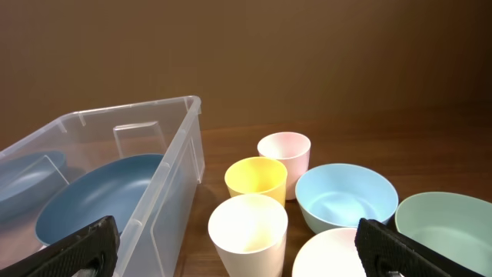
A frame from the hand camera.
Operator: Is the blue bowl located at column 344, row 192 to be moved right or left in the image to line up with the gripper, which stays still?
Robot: left
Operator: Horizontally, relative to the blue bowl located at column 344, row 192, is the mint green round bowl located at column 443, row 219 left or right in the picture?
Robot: right
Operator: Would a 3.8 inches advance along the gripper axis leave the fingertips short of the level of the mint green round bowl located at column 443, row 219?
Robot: yes
